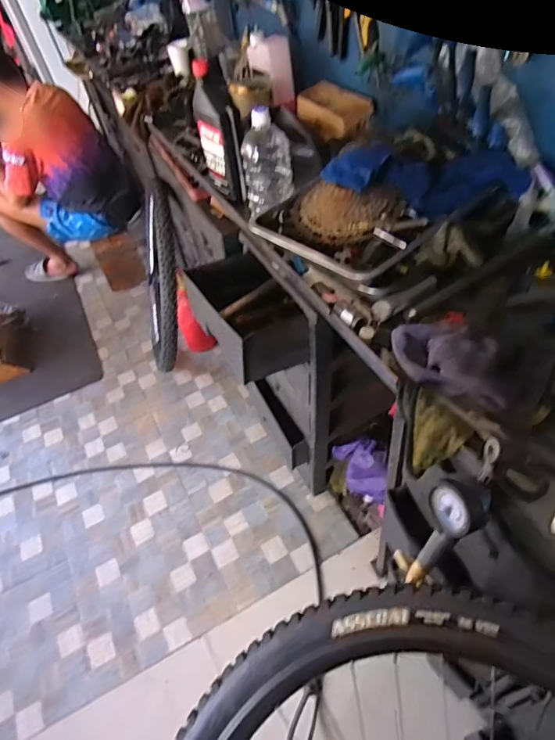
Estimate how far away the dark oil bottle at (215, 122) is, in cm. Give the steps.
Endpoints: (201, 58), (239, 205)
Real span ≈ 31.2 cm
Apparent span = √((239 - 201)² + (205 - 58)²) = 152 px
Focal length ≈ 470 px
Distance from the camera = focal length · real span / apparent span = 470 · 31.2 / 152 = 96.5 cm
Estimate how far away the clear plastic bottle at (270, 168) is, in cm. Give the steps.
Endpoints: (259, 105), (273, 207)
Real span ≈ 19.1 cm
Apparent span = √((273 - 259)² + (207 - 105)²) = 103 px
Distance from the camera = focal length · real span / apparent span = 470 · 19.1 / 103 = 87.2 cm
